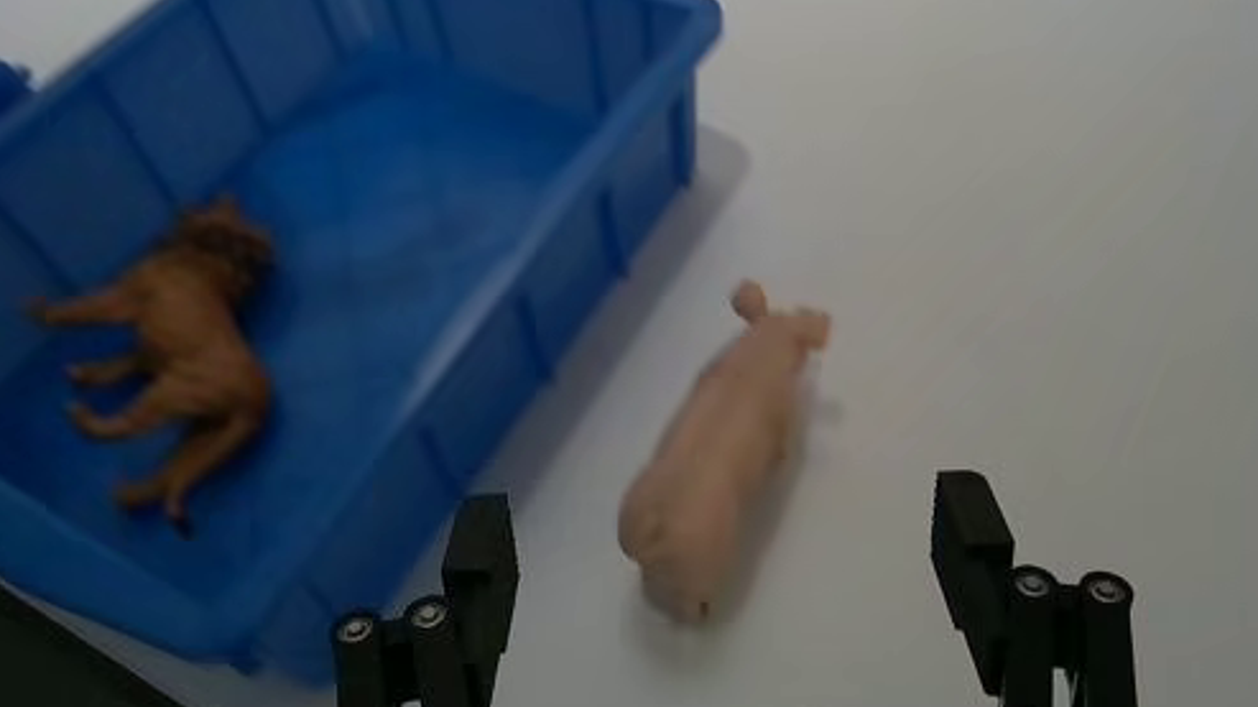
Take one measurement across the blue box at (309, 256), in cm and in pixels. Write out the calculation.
True size ≈ 18.0 cm
Edge pixels: (61, 77), (521, 409)
Size in the image = √((521 - 61)² + (409 - 77)²) = 567 px
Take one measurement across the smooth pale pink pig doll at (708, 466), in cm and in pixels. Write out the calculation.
True size ≈ 8.8 cm
Edge pixels: (649, 594), (779, 314)
Size in the image = √((779 - 649)² + (594 - 314)²) = 309 px
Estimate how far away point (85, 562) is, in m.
0.230
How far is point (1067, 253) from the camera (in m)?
0.353
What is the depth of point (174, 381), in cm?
29.8
